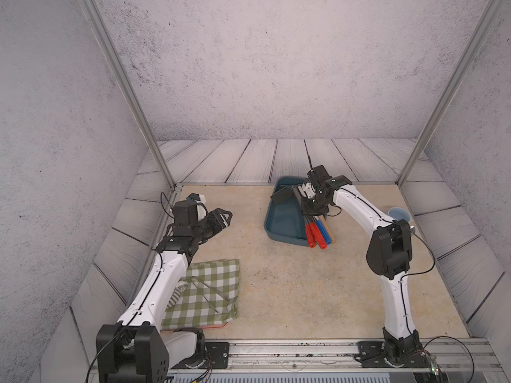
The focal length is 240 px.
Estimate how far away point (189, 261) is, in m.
0.587
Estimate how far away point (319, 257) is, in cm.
96.7
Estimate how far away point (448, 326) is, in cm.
80.4
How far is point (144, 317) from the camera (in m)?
0.425
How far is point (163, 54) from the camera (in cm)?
82.0
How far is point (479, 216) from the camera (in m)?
0.799
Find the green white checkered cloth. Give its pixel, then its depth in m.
(210, 299), 0.859 m
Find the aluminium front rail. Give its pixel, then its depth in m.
(452, 354), 0.765 m
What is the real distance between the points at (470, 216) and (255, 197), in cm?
85.1
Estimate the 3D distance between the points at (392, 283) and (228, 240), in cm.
64.7
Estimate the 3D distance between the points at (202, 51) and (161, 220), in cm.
74.8
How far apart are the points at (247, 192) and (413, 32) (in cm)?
88.0
